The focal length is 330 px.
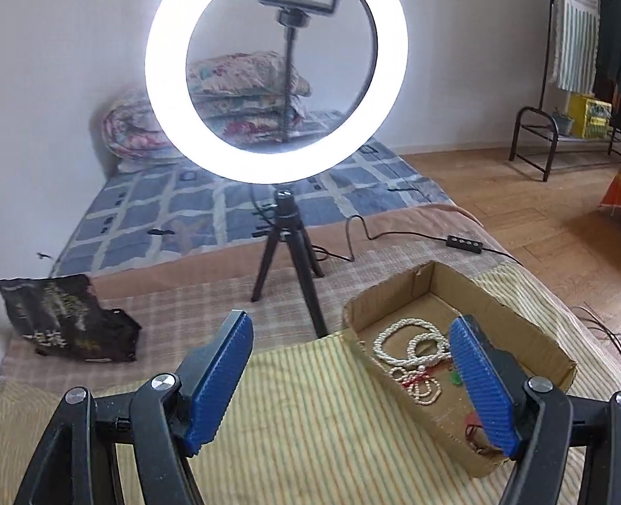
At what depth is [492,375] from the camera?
7.5 centimetres

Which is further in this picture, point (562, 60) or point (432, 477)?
point (562, 60)

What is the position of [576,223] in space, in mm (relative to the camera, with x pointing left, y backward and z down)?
(-1223, -1146, -116)

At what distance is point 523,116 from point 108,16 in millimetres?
2353

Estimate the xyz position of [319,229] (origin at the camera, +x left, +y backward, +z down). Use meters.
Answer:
(-0.018, -0.642, -0.045)

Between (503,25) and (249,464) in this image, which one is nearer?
(249,464)

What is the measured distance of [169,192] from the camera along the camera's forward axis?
87.1cm

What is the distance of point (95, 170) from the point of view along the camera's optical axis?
0.936m

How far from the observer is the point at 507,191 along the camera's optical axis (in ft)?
4.633

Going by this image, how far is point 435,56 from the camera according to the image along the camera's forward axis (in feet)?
4.871

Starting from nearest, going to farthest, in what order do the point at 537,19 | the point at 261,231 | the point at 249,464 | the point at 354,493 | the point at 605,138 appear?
the point at 354,493 → the point at 249,464 → the point at 261,231 → the point at 537,19 → the point at 605,138

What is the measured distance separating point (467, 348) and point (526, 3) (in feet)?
7.782

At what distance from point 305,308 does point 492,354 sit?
41.0cm

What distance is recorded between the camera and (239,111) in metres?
1.031

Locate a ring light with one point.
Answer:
[276, 56]

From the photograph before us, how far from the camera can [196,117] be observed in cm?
26.3

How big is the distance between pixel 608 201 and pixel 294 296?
1.654 m

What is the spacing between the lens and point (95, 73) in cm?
87.3
